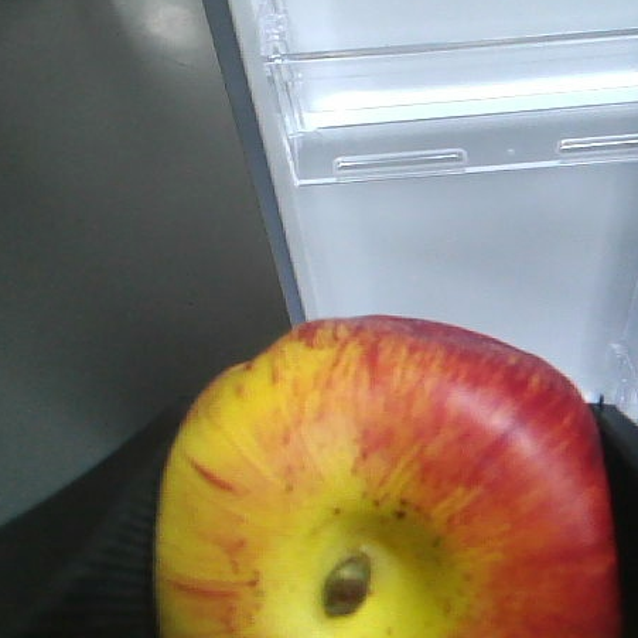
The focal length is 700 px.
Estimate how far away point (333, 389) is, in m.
0.090
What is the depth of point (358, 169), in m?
0.432
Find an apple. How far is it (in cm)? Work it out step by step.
Location: (393, 476)
Opposite edges: (163, 476), (606, 476)
Size in the image = 606 - 163 = 443 px
Actual size ≈ 5.8 cm
Distance = focal length × actual size / size in the image = 700 × 5.8 / 443 = 9.2 cm
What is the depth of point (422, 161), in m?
0.434
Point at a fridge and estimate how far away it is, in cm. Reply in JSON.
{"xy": [558, 157], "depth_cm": 42.5}
